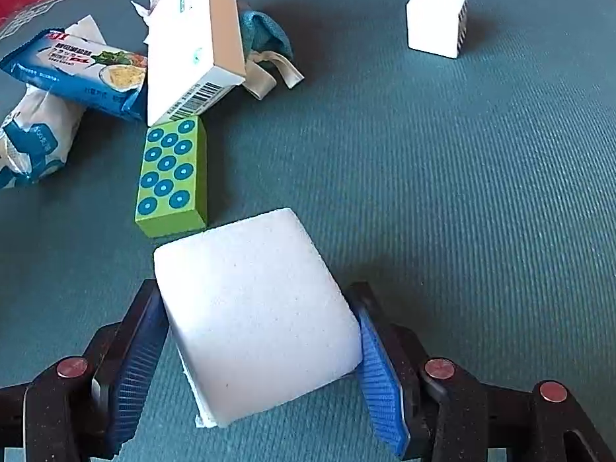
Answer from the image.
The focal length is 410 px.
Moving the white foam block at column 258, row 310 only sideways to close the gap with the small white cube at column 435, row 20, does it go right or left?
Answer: right
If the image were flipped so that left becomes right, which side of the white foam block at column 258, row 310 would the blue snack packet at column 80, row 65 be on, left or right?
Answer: right
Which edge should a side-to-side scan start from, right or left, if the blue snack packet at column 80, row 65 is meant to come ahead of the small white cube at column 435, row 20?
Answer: left
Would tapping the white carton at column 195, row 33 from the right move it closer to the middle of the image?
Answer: no
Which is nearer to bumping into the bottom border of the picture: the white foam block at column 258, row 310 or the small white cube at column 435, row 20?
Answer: the white foam block
